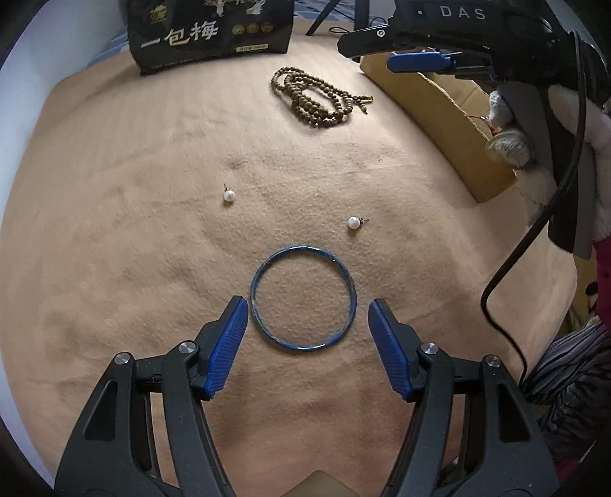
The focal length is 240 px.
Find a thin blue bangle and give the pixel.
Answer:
(303, 297)

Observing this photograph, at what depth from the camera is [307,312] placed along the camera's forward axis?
14.4 cm

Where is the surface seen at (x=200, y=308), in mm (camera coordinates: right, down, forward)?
(-67, 42, 133)

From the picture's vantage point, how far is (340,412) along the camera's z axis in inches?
4.84

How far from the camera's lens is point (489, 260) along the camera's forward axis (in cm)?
18.5

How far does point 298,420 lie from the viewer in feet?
0.385

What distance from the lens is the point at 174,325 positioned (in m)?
0.125

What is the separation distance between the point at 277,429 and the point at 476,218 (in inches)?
10.19

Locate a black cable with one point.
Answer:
(535,226)

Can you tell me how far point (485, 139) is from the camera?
162 millimetres

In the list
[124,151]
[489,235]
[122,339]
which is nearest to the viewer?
[122,339]

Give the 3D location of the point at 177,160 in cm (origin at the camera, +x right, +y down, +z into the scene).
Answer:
(-10.8, -6.8, 16.8)

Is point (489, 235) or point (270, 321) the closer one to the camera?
point (270, 321)

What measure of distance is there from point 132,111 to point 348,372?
1.085 feet

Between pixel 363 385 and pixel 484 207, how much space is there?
22.9 cm

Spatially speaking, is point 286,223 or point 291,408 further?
point 286,223

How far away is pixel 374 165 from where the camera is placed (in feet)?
0.646

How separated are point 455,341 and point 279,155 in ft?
0.693

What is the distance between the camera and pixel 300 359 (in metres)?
0.133
